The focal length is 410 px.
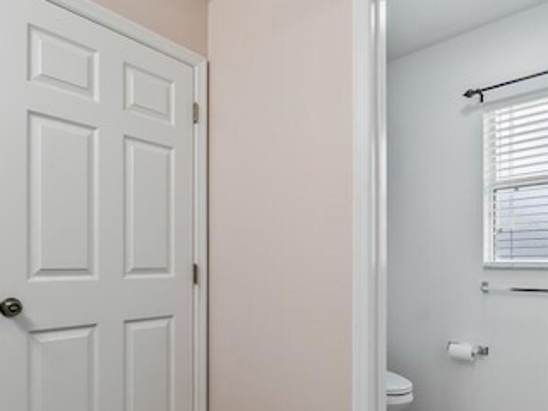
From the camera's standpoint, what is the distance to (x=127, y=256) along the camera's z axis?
5.59 ft

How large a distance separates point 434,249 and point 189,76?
1656mm

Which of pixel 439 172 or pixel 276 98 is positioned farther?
pixel 439 172

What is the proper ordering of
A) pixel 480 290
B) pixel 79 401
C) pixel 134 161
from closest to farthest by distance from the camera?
pixel 79 401
pixel 134 161
pixel 480 290

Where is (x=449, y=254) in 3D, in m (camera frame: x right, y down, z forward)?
(1.02, 0.30, 2.38)

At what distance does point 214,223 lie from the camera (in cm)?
199

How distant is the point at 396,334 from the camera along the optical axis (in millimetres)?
2530

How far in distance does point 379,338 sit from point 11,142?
4.67 ft

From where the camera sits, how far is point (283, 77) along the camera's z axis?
177 cm

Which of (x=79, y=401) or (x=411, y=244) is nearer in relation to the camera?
(x=79, y=401)

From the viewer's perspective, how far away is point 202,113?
205cm

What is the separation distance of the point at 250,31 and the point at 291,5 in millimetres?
237

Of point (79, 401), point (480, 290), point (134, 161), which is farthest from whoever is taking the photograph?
point (480, 290)

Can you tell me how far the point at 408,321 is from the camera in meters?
2.49

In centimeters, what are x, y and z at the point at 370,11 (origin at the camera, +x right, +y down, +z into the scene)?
(33, -63, 151)

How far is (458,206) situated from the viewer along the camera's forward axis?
2.40 meters

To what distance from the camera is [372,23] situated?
1508 millimetres

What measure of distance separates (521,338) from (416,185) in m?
1.04

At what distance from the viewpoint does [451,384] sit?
7.37ft

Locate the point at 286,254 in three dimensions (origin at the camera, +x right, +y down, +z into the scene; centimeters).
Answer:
(5, 21, 166)

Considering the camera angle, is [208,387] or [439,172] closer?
[208,387]

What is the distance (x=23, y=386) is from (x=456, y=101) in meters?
2.53

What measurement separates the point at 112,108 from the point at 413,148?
69.5 inches
